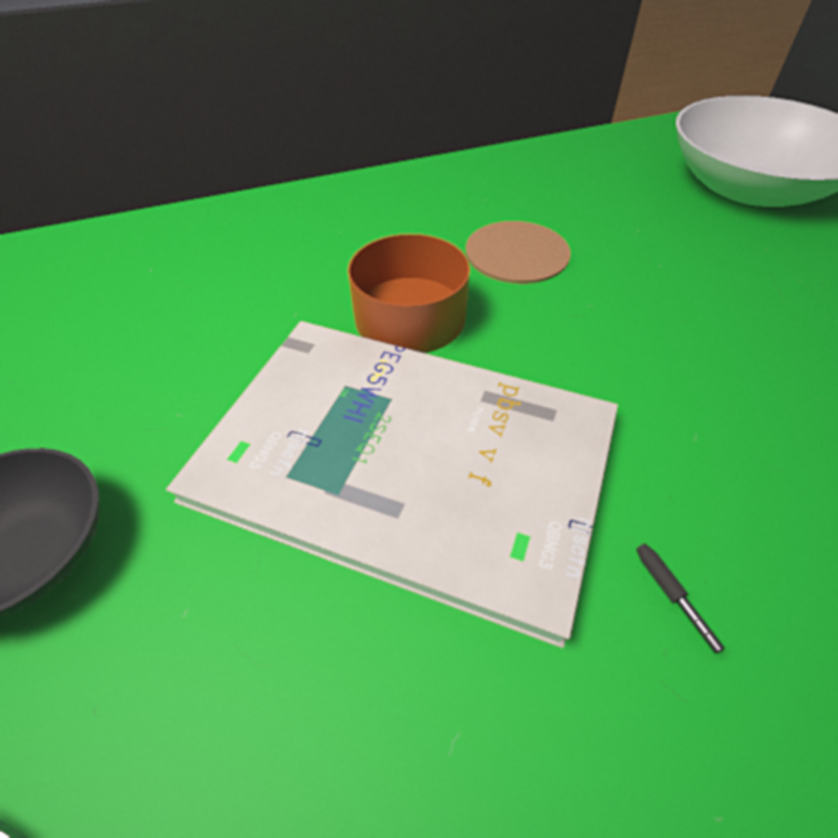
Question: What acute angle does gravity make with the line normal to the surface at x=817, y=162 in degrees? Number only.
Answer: 43

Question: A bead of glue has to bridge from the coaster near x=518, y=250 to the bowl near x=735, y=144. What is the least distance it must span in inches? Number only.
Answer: 6.2

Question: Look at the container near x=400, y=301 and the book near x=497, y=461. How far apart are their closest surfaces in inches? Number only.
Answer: 0.2

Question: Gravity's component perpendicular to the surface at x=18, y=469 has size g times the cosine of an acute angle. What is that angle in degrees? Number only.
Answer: 64

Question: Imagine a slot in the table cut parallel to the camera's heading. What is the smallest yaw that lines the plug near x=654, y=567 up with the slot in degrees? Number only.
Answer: 23

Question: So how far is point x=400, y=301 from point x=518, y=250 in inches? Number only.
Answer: 5.2

